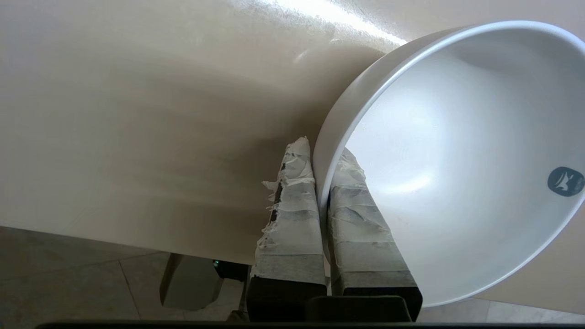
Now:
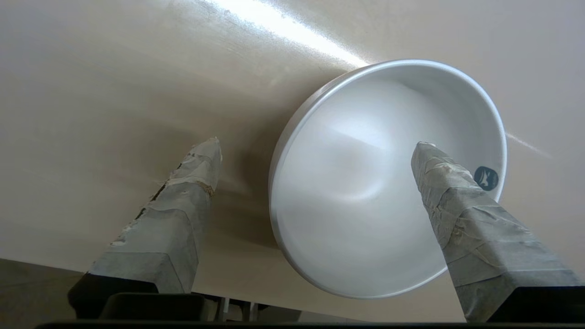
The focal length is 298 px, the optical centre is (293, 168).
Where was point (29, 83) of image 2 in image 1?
[17, 30]
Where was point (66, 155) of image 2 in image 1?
[68, 114]
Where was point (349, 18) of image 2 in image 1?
out of view
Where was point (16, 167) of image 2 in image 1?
[16, 129]
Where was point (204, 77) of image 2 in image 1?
[211, 14]
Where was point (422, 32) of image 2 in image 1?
out of view
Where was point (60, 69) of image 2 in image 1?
[48, 12]
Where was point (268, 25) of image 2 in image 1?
out of view
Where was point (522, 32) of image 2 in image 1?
out of view
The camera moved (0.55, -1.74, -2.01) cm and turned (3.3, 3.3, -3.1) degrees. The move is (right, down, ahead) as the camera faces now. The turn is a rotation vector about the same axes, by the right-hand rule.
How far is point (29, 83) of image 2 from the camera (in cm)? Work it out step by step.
In image 1: (17, 30)
Lens distortion: small
Without the rotation = (17, 30) rotated by (-3.3, -3.3, 3.1) degrees = (-1, 28)
Shift in y = 28 - 83 = -55 px
Pixels from centre = 28 - 168 = -140 px
Depth = (focal length * move down - pixels from centre * move ahead) / shift = (298 * (-1.74) - (-140) * (-2.01)) / (-55) = (-518.52 - 281.4) / (-55) = -799.92 / (-55) = 14.5 cm
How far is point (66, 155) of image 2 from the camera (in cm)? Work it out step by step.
In image 1: (68, 114)
Lens distortion: small
Without the rotation = (68, 114) rotated by (-3.3, -3.3, 3.1) degrees = (45, 117)
Shift in y = 117 - 155 = -38 px
Pixels from centre = 117 - 168 = -51 px
Depth = (focal length * move down - pixels from centre * move ahead) / shift = (298 * (-1.74) - (-51) * (-2.01)) / (-38) = (-518.52 - 102.51) / (-38) = -621.03 / (-38) = 16.3 cm
